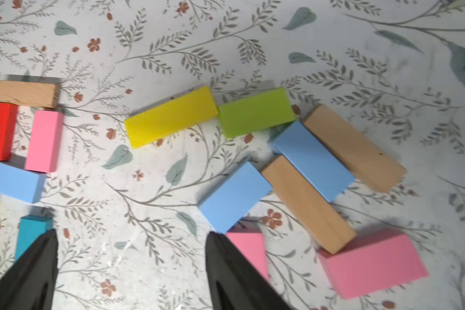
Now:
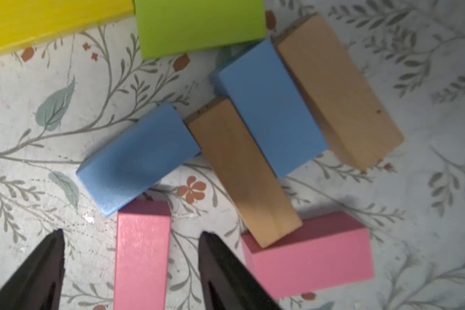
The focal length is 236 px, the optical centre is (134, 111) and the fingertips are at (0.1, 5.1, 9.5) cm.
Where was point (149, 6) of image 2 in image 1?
[227, 111]
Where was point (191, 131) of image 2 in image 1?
[264, 176]
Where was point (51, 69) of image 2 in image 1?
[173, 149]
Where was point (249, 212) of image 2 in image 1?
[316, 228]
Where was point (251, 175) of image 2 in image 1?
[310, 202]
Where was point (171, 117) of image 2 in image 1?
[250, 169]
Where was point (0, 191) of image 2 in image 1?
[146, 227]
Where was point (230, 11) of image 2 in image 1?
[272, 109]
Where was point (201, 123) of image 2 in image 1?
[269, 171]
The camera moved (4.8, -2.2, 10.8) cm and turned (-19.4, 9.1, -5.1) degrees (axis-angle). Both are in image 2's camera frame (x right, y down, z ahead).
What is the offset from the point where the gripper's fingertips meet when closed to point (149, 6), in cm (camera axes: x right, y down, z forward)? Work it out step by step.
In image 1: (227, 111)
Lens distortion: small
Without the rotation = (227, 111) rotated by (19.4, -9.1, 5.1) degrees = (193, 37)
Shift in x = 193 - 149 = 44 px
Pixels from centre = 193 - 134 = 59 px
Depth = (focal length * move right - pixels from centre * move ahead) / shift = (236 * 4.8 - 59 * 10.8) / 44 = (1132.8 - 637.2) / 44 = 495.6 / 44 = 11.3 cm
Right of the camera ≈ 0.7 cm
Down from the camera ≈ -4.6 cm
Offset = (right, down, depth) - fingertips = (0.7, -4.6, 11.3) - (0.1, 5.1, 9.5) = (0.6, -9.7, 1.8) cm
Between the fingers? no
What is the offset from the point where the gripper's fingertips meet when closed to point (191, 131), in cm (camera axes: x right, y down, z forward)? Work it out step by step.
In image 1: (264, 176)
Lens distortion: small, but non-square pixels can throw off triangulation
Depth ≈ 11.9 cm
Right of the camera = (x - centre x) * depth / focal length = (191 - 134) * 11.9 / 236 = 2.9 cm
Down from the camera = (y - centre y) * depth / focal length = (131 - 111) * 11.9 / 236 = 1.0 cm
Offset = (right, down, depth) - fingertips = (2.9, 1.0, 11.9) - (0.1, 5.1, 9.5) = (2.8, -4.1, 2.4) cm
Between the fingers? no
